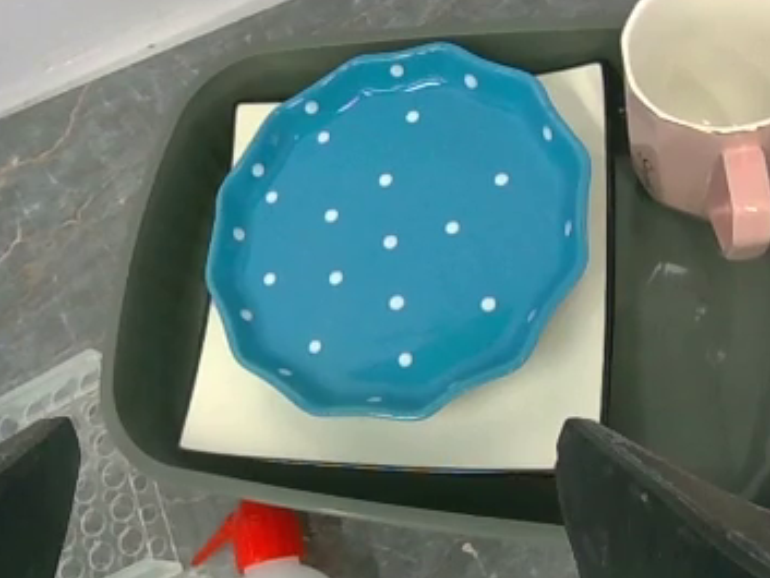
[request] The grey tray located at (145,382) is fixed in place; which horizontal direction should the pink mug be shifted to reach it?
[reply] Left.
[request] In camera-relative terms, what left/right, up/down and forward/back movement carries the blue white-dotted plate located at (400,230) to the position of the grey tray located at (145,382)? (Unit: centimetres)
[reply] 13.5 cm left, then 7.9 cm down, then 3.0 cm forward.
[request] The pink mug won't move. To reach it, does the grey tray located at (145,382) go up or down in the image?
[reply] Up.
